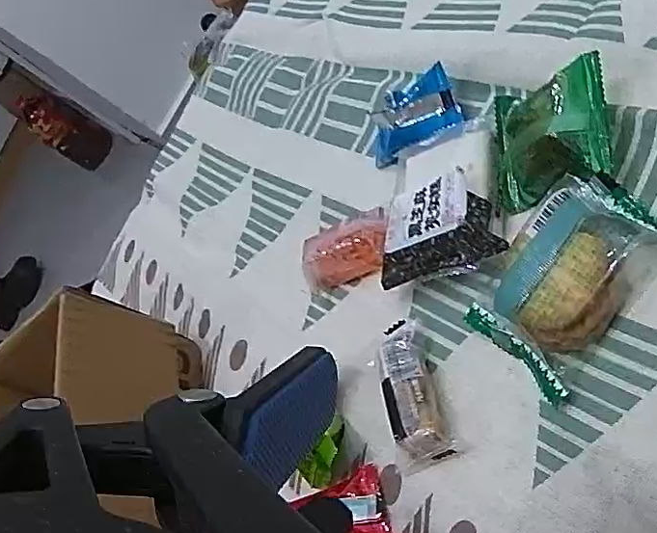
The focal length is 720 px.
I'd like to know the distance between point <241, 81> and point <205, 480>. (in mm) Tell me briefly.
The real-world distance between point <241, 81> and point <205, 480> is approximately 475 millimeters.
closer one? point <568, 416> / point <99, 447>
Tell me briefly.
Point <568, 416> and point <99, 447> differ in depth, and the closer of them is point <99, 447>.
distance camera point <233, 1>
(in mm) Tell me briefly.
From the lens, point <233, 1> is about 1359 millimeters away.
